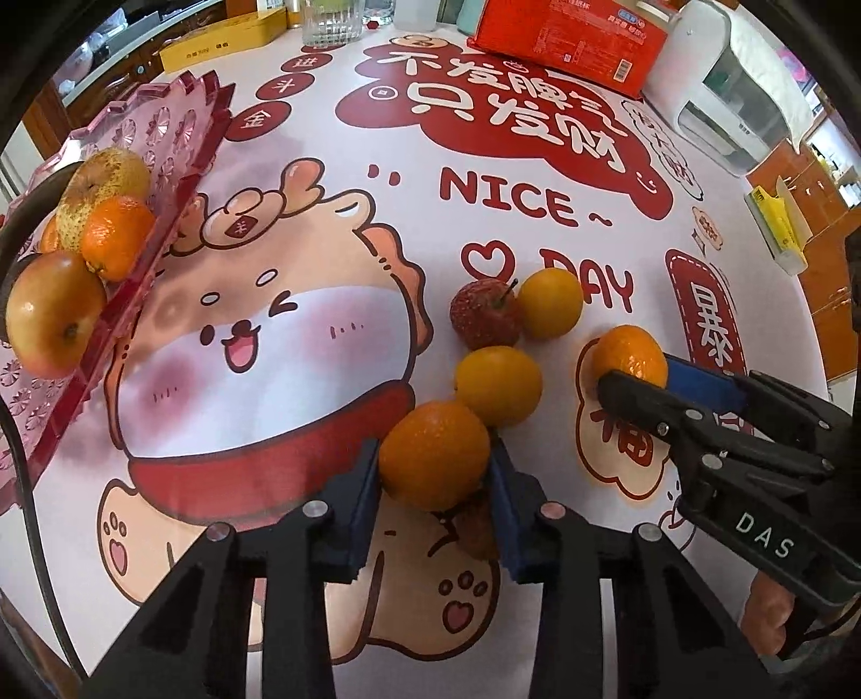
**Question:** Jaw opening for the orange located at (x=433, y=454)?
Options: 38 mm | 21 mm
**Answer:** 38 mm

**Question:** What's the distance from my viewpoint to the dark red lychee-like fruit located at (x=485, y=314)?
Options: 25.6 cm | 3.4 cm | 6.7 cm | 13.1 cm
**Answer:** 13.1 cm

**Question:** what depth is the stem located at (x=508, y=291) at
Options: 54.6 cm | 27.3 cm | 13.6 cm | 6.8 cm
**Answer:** 13.6 cm

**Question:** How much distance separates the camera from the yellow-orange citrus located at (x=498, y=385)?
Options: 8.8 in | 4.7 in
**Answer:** 4.7 in

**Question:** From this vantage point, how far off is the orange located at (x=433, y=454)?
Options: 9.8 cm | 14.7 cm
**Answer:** 9.8 cm

